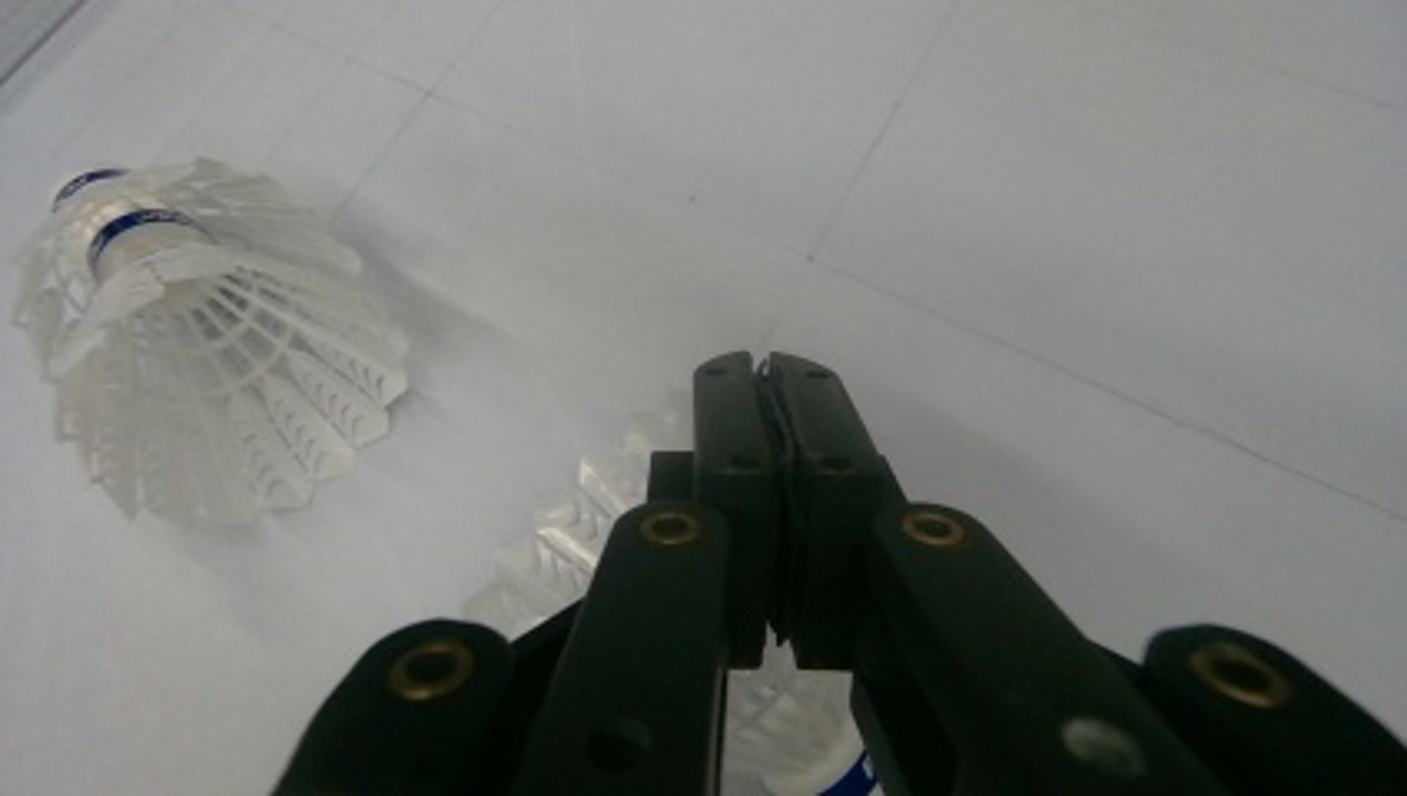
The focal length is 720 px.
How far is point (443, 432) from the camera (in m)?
0.173
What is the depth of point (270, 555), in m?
0.166
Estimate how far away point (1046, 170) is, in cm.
18.2
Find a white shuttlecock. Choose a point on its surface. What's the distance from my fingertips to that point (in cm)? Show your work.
Where the fingertips would meet: at (759, 440), depth ≈ 11.2 cm
White shuttlecock: at (217, 346), depth ≈ 18.3 cm
Ahead = object depth - fingertip depth = 18.3 - 11.2 = 7.1 cm
Right of the fingertips ≈ -13.3 cm
Down from the fingertips ≈ -2.0 cm
Distance = sqrt(ahead^2 + right^2 + down^2) = sqrt(7.1^2 + (-13.3)^2 + (-2.0)^2) = 15.2 cm
